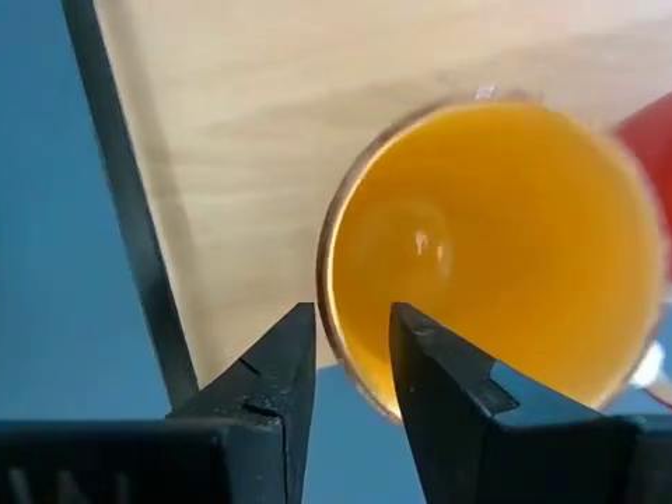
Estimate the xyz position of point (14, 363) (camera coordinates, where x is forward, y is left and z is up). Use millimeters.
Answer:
(332, 243, -84)

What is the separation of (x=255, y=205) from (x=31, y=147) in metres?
0.23

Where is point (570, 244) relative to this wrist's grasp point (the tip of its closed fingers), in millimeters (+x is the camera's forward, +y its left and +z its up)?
(35, -67, 21)

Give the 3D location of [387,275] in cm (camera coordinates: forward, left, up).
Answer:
(18.8, -2.1, -0.9)

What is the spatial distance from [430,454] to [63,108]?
36.5 centimetres

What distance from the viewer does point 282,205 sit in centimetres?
20.8

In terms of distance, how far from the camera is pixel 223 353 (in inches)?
8.08

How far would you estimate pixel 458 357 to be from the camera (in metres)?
0.08

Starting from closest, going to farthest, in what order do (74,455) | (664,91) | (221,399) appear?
(74,455) → (221,399) → (664,91)

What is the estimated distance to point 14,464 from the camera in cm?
3.4

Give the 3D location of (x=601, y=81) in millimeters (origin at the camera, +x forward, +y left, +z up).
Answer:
(222, -128, 82)

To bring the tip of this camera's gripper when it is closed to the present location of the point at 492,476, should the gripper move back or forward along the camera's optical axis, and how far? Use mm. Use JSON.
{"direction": "back", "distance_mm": 52}

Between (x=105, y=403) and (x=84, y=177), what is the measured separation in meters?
0.17

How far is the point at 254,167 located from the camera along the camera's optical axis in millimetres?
206

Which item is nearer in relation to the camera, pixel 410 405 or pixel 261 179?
pixel 410 405

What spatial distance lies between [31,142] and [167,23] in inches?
7.96

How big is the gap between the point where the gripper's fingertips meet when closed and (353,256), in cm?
7.9

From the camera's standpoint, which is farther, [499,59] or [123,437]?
[499,59]

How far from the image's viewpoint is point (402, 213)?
186 mm

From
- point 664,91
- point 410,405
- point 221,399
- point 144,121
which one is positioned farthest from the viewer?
point 664,91

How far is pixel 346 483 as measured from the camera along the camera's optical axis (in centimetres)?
36.1

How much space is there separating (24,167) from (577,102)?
1.199ft

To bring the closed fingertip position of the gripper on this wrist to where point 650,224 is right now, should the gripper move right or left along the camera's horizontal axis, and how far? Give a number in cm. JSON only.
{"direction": "right", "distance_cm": 7.9}

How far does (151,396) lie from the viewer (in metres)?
0.34

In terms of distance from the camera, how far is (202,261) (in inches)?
8.00

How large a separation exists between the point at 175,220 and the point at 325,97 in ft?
0.29

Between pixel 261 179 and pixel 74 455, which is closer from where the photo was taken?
pixel 74 455
